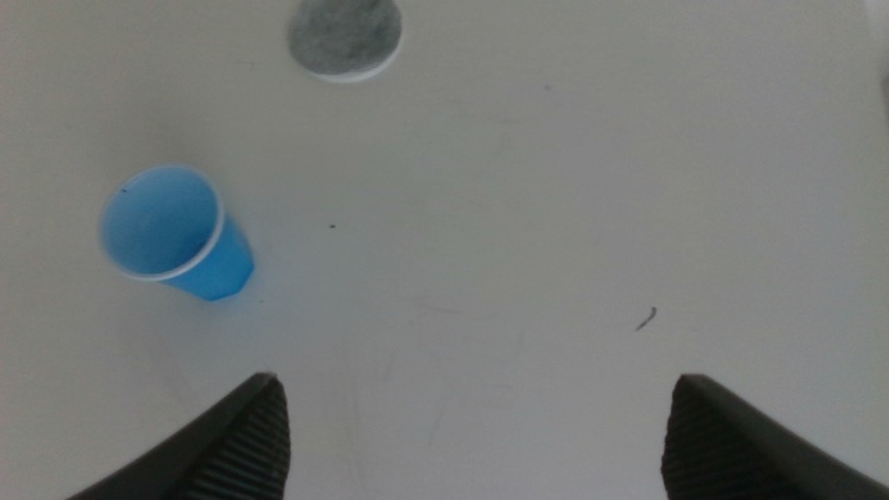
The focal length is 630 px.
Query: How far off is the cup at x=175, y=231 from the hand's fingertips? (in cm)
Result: 33 cm.
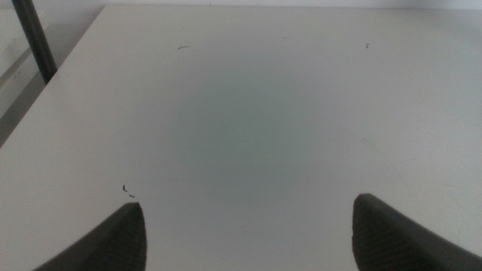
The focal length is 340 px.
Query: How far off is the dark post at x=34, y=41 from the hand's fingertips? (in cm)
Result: 38 cm.
